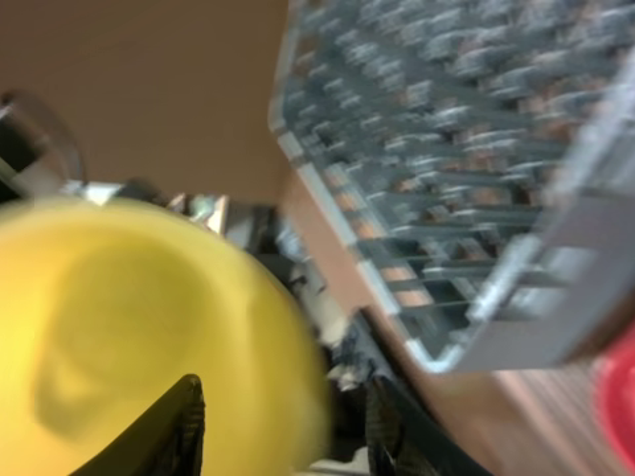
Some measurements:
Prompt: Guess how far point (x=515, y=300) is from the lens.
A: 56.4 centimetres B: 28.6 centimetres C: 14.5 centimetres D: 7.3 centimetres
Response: B: 28.6 centimetres

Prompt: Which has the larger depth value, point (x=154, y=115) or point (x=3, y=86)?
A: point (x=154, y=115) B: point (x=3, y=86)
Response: A: point (x=154, y=115)

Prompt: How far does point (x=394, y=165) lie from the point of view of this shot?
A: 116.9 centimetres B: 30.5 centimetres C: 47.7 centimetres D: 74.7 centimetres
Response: C: 47.7 centimetres

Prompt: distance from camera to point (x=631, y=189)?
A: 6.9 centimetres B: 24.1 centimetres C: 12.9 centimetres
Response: B: 24.1 centimetres

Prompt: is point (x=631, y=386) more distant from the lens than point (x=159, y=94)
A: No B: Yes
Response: A: No

